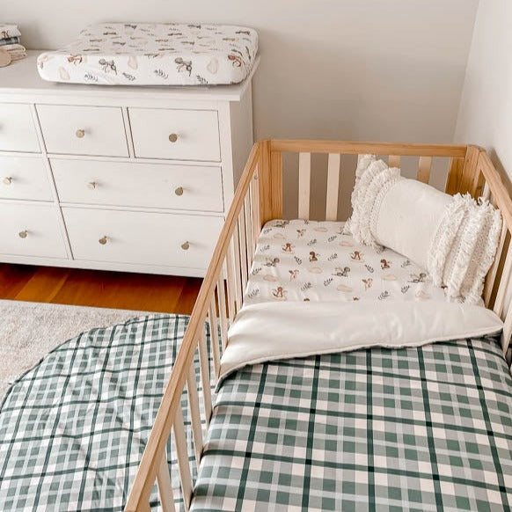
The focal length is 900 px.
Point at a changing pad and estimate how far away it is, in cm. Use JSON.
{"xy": [153, 54], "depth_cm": 309.6}
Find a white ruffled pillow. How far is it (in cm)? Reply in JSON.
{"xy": [426, 227], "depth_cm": 285.4}
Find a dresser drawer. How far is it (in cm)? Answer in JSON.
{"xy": [139, 185], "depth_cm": 339.1}
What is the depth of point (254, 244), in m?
3.167
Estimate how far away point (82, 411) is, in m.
2.891
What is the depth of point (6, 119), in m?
3.345
